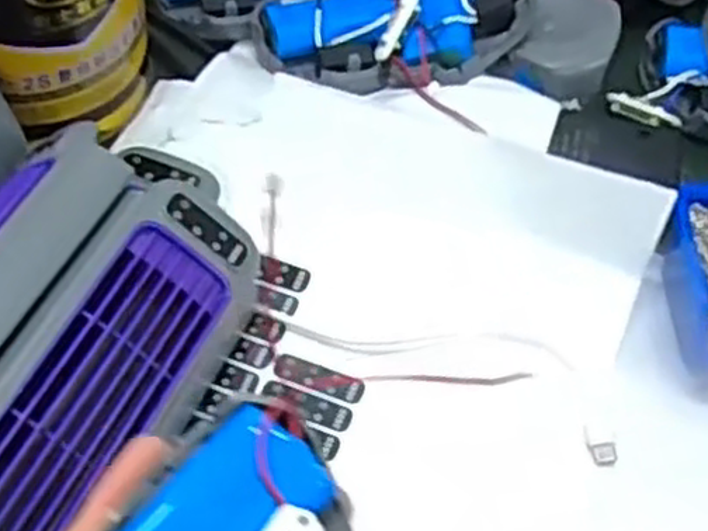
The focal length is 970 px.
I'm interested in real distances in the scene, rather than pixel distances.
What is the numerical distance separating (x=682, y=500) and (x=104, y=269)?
24.5 centimetres

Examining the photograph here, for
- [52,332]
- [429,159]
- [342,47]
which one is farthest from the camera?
[342,47]

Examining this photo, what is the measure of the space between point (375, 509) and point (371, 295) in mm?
104

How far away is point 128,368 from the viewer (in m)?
0.37

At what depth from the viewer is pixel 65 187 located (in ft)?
1.29

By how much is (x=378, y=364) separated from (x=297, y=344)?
36 millimetres

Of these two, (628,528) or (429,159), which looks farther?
(429,159)

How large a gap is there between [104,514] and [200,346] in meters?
0.12

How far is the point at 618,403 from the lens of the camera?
42.0 centimetres

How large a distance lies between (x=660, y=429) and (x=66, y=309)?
246mm

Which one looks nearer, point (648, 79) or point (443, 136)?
point (443, 136)

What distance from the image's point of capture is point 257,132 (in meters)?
0.47

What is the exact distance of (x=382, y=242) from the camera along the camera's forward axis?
458 millimetres

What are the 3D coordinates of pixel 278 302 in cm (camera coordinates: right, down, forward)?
(-3.4, 1.7, 43.6)

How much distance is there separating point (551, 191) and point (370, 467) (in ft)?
0.49

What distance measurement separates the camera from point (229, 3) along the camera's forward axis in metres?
0.53

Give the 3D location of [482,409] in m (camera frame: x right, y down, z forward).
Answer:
(0.053, 0.061, 0.418)

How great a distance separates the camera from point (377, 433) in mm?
405

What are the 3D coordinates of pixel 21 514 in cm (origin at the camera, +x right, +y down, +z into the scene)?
(-11.7, 8.8, 32.4)

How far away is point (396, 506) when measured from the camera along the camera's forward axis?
1.274 ft

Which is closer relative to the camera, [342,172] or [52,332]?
[52,332]

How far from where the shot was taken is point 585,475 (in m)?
0.40

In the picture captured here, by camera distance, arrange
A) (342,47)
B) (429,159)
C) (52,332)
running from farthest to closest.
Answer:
(342,47)
(429,159)
(52,332)
